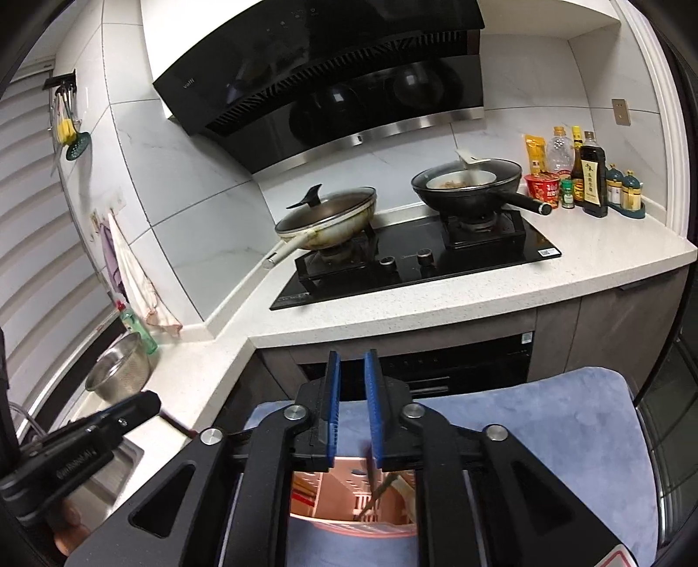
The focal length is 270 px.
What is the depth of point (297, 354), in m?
0.659
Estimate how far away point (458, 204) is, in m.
0.600
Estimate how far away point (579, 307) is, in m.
0.442
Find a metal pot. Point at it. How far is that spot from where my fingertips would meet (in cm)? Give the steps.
Where the fingertips would meet: pixel (353, 368), depth ≈ 12.9 cm
Metal pot: pixel (323, 223), depth ≈ 65.9 cm
Forward = object depth - fingertip depth = 65.9 - 12.9 = 53.0 cm
Right of the fingertips ≈ -7.0 cm
Down from the fingertips ≈ -21.2 cm
Distance = sqrt(forward^2 + right^2 + down^2) = sqrt(53.0^2 + (-7.0)^2 + (-21.2)^2) = 57.5 cm
